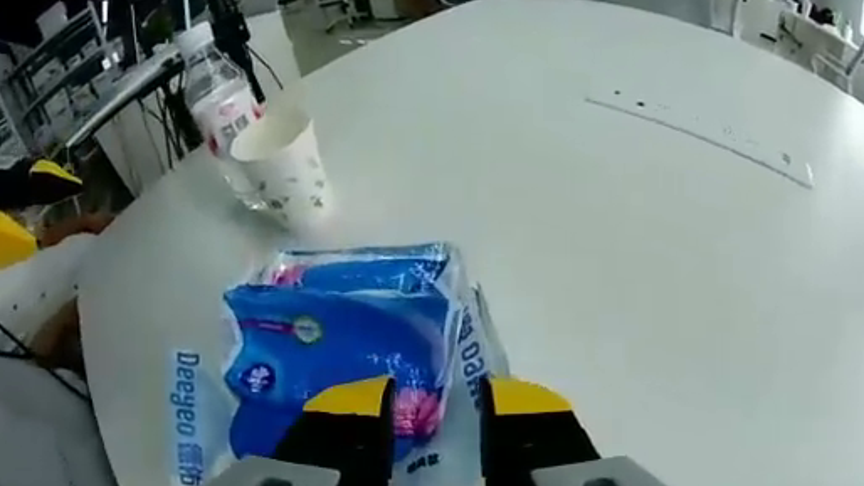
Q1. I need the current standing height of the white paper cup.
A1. 79 mm

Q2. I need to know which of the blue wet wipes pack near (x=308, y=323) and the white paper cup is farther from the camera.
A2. The white paper cup

